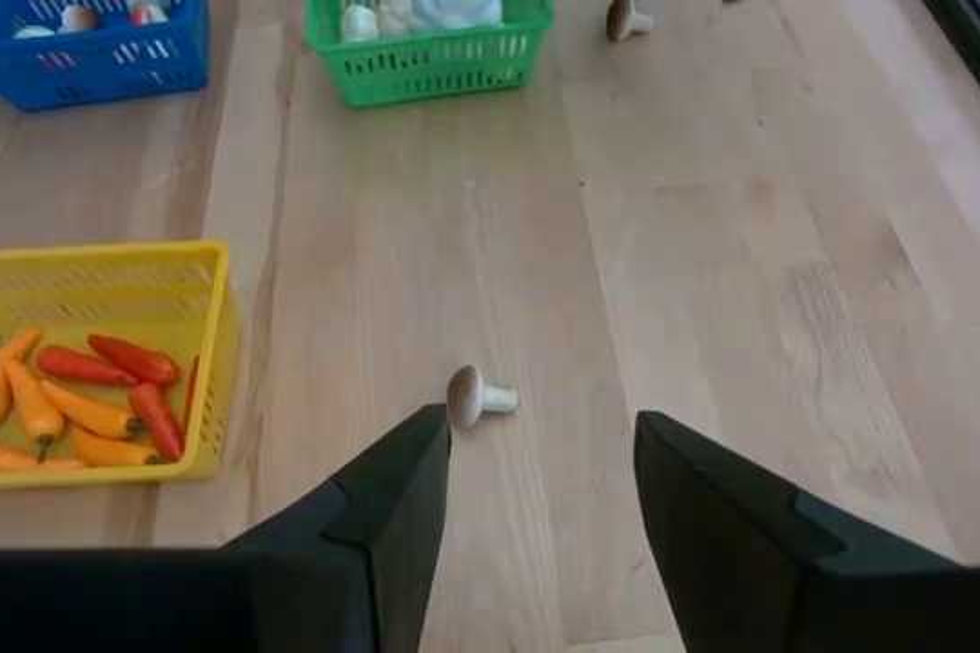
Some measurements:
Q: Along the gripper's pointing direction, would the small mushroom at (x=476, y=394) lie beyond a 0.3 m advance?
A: no
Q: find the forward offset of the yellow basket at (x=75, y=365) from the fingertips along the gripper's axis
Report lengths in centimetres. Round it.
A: 18 cm
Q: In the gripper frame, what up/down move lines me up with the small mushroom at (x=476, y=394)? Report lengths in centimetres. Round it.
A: down by 7 cm
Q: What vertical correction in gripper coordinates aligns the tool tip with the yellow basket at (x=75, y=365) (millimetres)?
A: down by 66 mm
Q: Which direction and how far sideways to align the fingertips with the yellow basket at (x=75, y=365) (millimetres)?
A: left by 224 mm
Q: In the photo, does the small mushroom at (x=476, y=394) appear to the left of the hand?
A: yes
